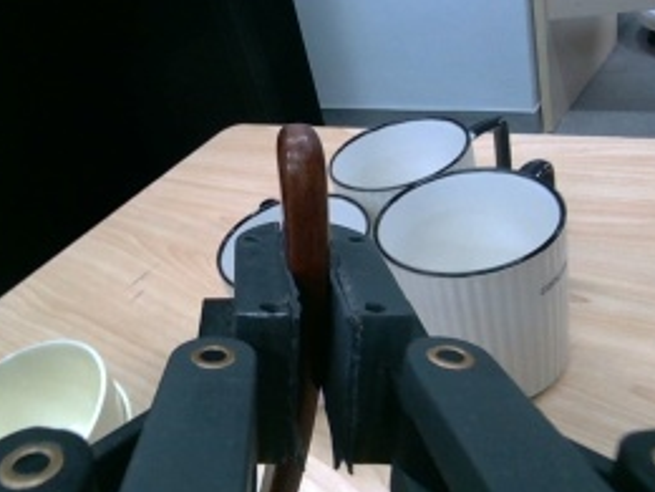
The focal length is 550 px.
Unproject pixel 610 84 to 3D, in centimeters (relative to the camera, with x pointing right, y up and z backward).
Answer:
(82.4, 47.7, -171.9)

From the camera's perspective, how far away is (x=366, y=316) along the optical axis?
75 millimetres

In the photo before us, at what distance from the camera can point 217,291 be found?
0.440 m

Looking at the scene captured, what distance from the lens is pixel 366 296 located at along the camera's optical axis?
0.080 meters

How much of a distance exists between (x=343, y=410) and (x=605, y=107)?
5.826 feet

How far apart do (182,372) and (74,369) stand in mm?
258

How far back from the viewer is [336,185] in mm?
334

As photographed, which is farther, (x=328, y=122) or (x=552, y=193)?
(x=328, y=122)

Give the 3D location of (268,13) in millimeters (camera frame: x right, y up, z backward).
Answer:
(-172, 669, -1552)

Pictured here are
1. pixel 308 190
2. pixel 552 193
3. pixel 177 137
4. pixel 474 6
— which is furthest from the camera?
pixel 177 137

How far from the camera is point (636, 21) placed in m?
1.999

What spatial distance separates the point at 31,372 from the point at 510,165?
0.332 m

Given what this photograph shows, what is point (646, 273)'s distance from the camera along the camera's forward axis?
346 millimetres

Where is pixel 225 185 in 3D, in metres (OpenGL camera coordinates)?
(-0.113, 0.067, -0.591)

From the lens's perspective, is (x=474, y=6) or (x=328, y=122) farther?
(x=328, y=122)

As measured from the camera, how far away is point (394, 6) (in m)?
1.614

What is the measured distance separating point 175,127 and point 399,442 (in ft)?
5.512

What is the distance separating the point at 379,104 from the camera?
186.7 centimetres

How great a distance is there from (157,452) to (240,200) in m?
0.512

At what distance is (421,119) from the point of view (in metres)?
0.371

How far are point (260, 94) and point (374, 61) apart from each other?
0.384 meters

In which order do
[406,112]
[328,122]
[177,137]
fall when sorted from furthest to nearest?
1. [328,122]
2. [406,112]
3. [177,137]

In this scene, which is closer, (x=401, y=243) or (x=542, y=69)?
(x=401, y=243)
